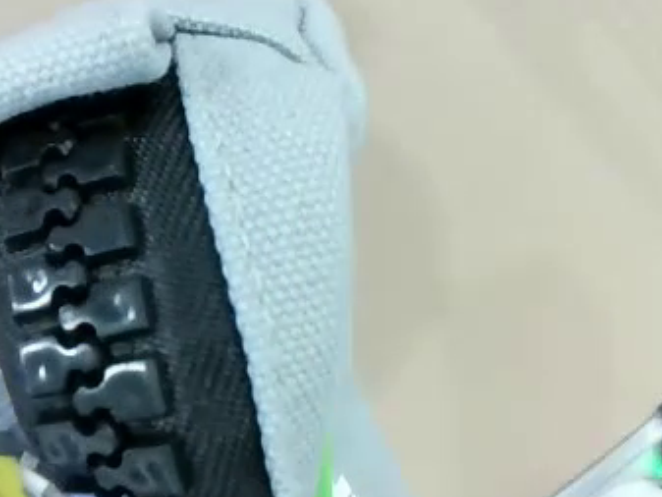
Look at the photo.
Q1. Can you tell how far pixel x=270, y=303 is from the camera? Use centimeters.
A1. About 7.3 centimeters.

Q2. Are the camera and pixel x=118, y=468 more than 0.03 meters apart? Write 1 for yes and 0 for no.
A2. 1

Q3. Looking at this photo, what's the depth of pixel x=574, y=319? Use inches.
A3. About 15.9 inches.

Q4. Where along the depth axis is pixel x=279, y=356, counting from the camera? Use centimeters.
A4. About 7.4 centimeters.

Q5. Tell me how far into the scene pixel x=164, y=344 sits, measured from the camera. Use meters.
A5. About 0.064 meters.

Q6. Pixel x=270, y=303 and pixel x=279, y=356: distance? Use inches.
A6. About 0.2 inches.

